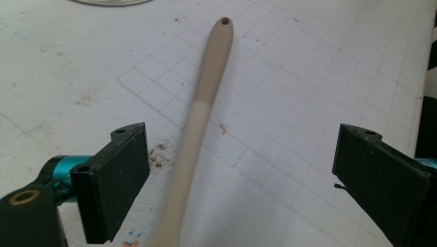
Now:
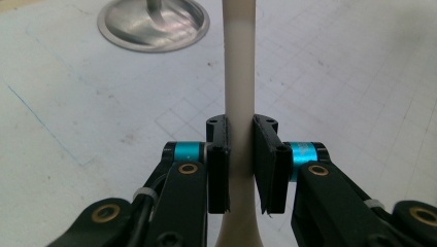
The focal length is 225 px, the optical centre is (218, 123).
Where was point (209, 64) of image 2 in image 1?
[177, 19]
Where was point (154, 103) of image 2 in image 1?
[114, 61]
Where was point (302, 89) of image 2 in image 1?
[278, 45]
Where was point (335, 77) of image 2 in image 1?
[310, 34]
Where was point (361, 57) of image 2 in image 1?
[334, 14]
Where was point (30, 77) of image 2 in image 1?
out of view
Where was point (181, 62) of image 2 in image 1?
[144, 17]
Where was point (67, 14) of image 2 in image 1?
out of view
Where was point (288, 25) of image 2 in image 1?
out of view
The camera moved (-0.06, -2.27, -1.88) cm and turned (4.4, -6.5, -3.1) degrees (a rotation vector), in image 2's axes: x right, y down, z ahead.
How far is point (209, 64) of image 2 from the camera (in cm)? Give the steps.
In image 1: (177, 19)
Lens distortion: small
With the camera's turn undone = (177, 19) rotated by (-4.4, 6.5, 3.1) degrees = (209, 39)
Shift in y = 39 - 64 = -25 px
Pixels from centre = 39 - 123 = -84 px
Depth = (focal length * move down - pixels from centre * move ahead) / shift = (225 * (-2.27) - (-84) * (-1.88)) / (-25) = (-510.75 - 157.92) / (-25) = -668.67 / (-25) = 26.7 cm
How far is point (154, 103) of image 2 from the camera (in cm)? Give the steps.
In image 1: (114, 61)
Lens distortion: small
With the camera's turn undone = (114, 61) rotated by (-4.4, 6.5, 3.1) degrees = (148, 77)
Shift in y = 77 - 103 = -26 px
Pixels from centre = 77 - 123 = -46 px
Depth = (focal length * move down - pixels from centre * move ahead) / shift = (225 * (-2.27) - (-46) * (-1.88)) / (-26) = (-510.75 - 86.48) / (-26) = -597.23 / (-26) = 23.0 cm
